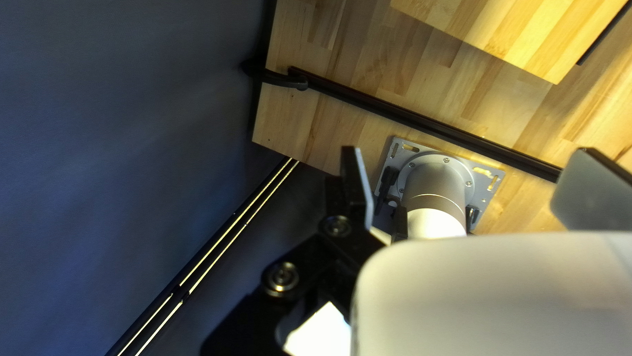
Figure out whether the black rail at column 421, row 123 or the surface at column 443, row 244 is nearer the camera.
the surface at column 443, row 244
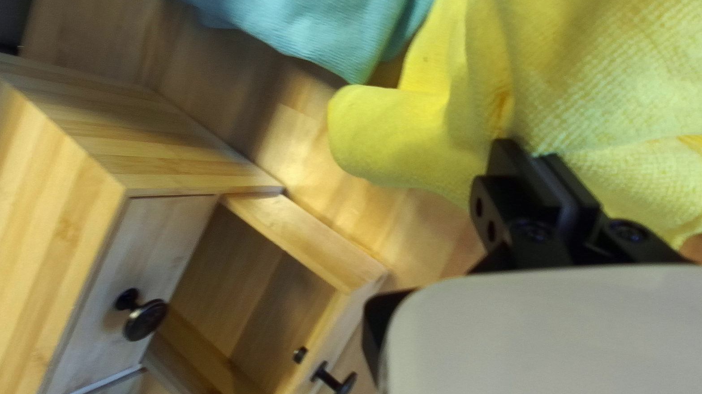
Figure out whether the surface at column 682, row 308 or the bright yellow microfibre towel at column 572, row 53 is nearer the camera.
the surface at column 682, row 308
